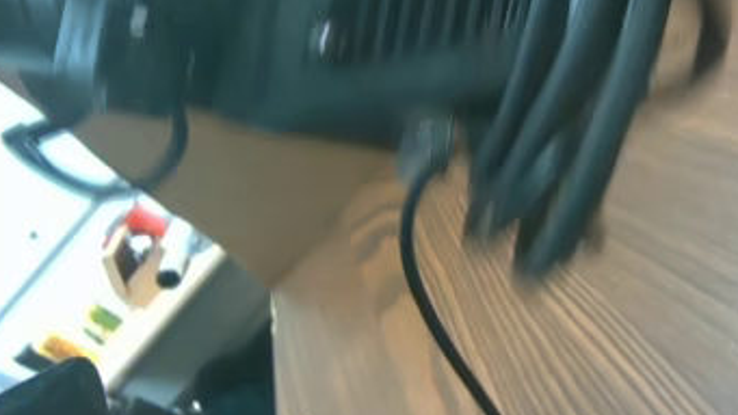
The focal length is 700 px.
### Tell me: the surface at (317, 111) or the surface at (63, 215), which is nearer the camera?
The surface at (317, 111), by the look of it.

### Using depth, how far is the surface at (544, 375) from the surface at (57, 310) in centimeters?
~222.6 cm

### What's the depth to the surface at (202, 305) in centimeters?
Approximately 212.6 cm.

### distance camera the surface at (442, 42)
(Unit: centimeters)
It's roughly 13.3 cm from the lens.

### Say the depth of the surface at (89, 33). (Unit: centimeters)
That's 13.3 cm.

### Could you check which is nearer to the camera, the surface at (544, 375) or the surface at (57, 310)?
The surface at (544, 375) is closer.

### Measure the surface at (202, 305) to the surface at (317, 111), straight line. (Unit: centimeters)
I get 206.1 cm.

